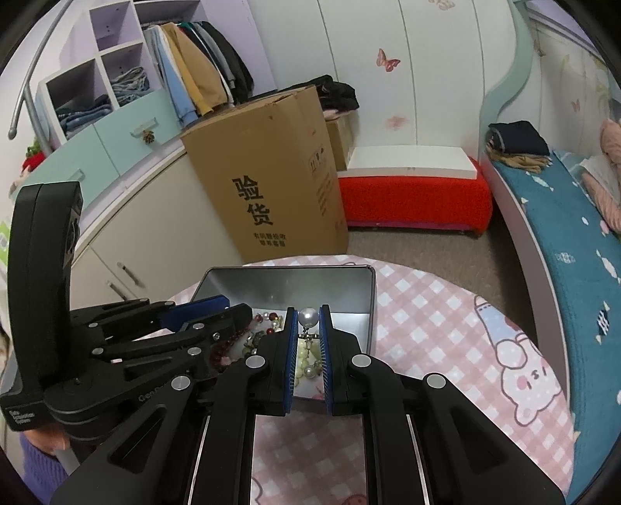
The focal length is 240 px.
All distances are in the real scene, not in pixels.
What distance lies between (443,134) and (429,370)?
1365mm

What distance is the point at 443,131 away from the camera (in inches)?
40.95

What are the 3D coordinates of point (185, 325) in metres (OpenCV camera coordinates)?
(-0.072, 0.040, 0.127)

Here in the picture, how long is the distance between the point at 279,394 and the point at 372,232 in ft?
4.31

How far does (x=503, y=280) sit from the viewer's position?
34.05 inches

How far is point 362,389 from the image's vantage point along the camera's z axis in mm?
68

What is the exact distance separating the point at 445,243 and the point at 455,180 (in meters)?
0.36

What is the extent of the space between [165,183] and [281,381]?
0.89 meters

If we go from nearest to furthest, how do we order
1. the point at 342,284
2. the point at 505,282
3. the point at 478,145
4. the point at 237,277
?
the point at 342,284
the point at 237,277
the point at 505,282
the point at 478,145

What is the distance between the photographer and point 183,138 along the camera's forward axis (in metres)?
0.72

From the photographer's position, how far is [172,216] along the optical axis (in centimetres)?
78.3

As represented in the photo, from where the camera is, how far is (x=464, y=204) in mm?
954

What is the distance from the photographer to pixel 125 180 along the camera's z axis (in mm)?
661

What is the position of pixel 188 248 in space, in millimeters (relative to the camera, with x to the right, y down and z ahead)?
(-467, -39, 869)

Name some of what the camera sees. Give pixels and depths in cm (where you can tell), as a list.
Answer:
- small metal cross pendant (307, 338)
- pearl (308, 317): 12.3 cm

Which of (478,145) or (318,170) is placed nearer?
(318,170)

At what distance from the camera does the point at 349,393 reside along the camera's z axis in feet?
0.22

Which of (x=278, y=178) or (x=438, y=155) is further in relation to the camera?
(x=438, y=155)
